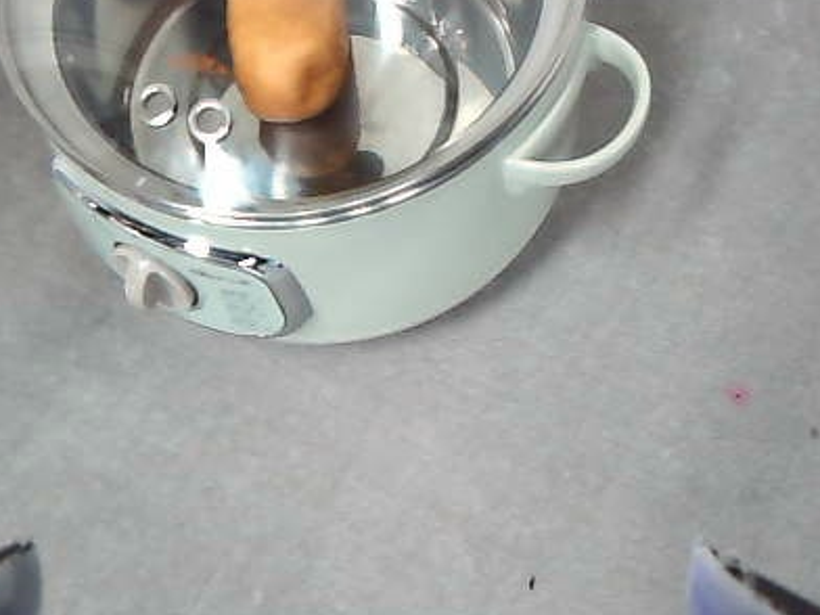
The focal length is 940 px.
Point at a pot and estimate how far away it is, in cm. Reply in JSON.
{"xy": [390, 264], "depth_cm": 38.4}
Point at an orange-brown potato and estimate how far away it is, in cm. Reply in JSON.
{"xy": [287, 40], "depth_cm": 39.6}
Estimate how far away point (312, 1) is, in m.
0.386
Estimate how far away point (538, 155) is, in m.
0.371
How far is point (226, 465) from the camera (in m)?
0.460
